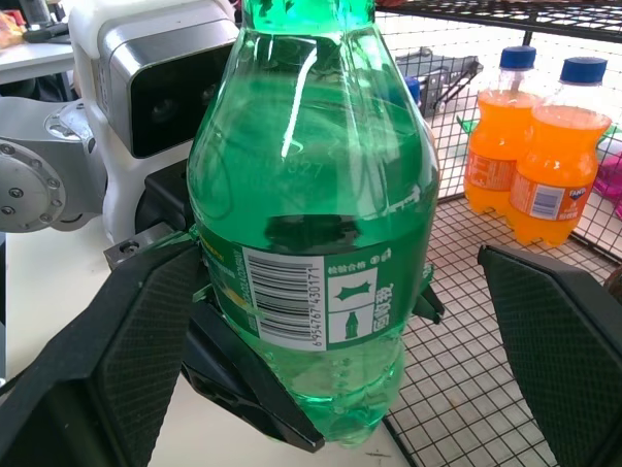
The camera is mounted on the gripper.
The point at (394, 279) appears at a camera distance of 0.093 meters.
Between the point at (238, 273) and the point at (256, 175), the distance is 0.024 meters.
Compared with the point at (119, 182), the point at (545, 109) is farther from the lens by 0.182 meters.
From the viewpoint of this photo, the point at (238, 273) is 0.092 meters away.
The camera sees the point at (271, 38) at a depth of 0.076 meters.
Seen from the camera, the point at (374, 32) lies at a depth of 0.080 meters.
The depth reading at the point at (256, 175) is 0.081 meters.
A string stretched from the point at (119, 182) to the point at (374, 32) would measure 0.104 meters.
